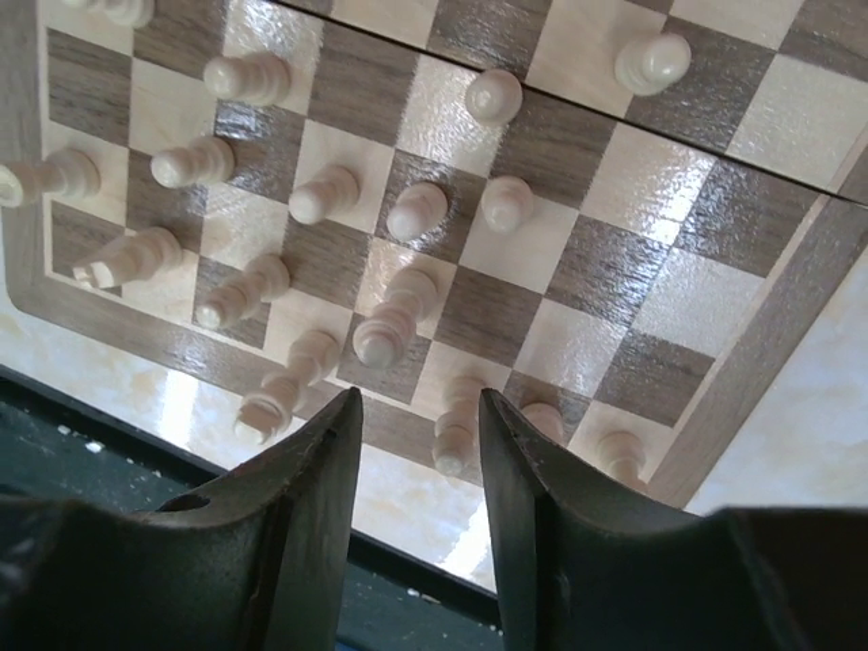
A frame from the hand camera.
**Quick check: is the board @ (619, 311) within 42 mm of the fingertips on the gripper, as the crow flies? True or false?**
false

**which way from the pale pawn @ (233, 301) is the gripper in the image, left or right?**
right

